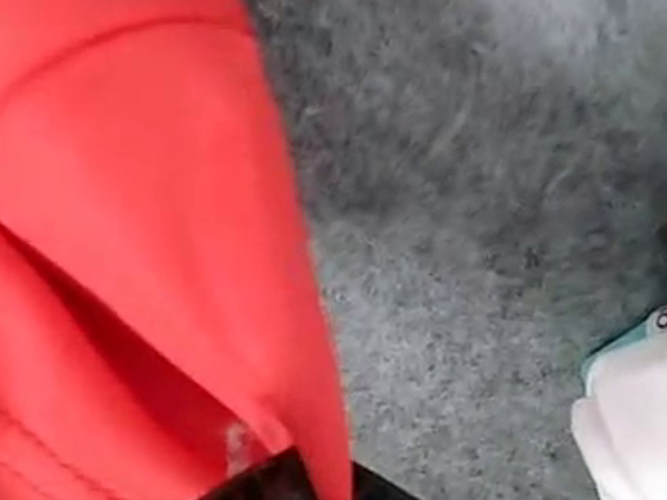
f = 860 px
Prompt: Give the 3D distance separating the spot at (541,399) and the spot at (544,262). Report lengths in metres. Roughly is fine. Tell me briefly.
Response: The estimated distance from the spot at (544,262) to the spot at (541,399) is 0.03 meters.

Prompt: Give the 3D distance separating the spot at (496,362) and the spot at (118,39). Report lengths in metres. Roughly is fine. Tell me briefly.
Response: The estimated distance from the spot at (118,39) to the spot at (496,362) is 0.11 meters.

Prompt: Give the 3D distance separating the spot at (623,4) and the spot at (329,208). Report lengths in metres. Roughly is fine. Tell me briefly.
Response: The estimated distance from the spot at (329,208) to the spot at (623,4) is 0.07 meters.

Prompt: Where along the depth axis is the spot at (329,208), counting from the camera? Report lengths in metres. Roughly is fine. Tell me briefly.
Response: From the lens, the spot at (329,208) is about 0.19 meters away.

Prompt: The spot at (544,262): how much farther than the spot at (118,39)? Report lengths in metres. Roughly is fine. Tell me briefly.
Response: The spot at (544,262) is farther from the camera than the spot at (118,39) by 0.04 meters.

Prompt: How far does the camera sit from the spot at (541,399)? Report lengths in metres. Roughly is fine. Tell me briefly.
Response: The spot at (541,399) sits 0.20 meters from the camera.

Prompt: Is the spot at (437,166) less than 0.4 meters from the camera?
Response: yes

